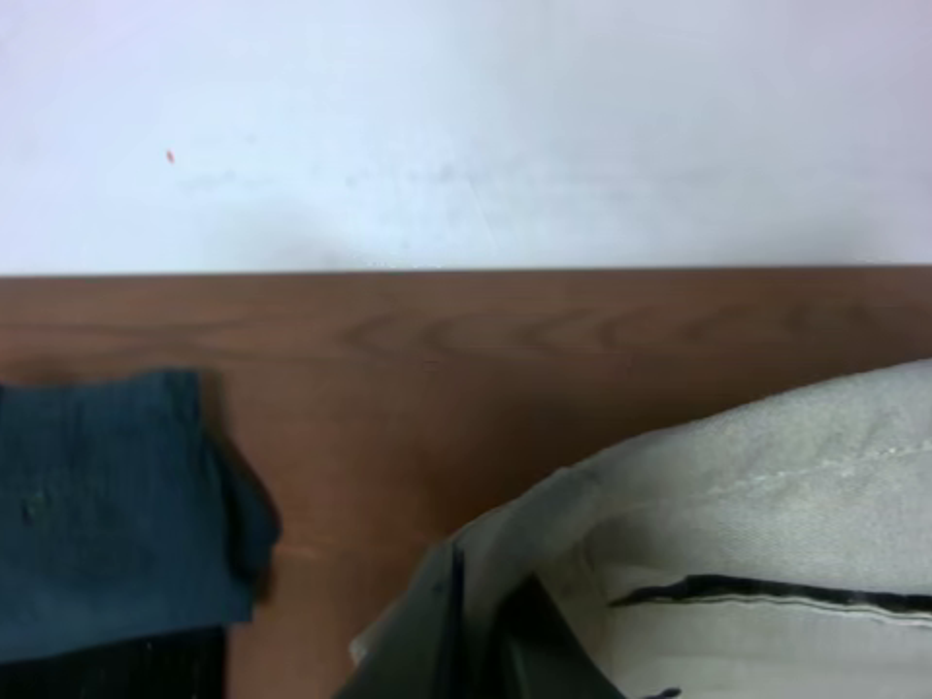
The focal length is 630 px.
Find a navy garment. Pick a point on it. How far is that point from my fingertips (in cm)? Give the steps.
Where the fingertips would meet: pixel (468, 574), depth ~ 9.5 cm
Navy garment: pixel (63, 527), depth ~ 44.8 cm
Forward = object depth - fingertip depth = 44.8 - 9.5 = 35.3 cm
Right of the fingertips ~ -29.4 cm
Down from the fingertips ~ 9.3 cm
Straight-line distance = sqrt(forward**2 + right**2 + down**2) = sqrt(35.3**2 + (-29.4)**2 + 9.3**2) = 46.9 cm
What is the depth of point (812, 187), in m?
0.72
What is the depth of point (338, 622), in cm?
53.0
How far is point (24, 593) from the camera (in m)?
0.42
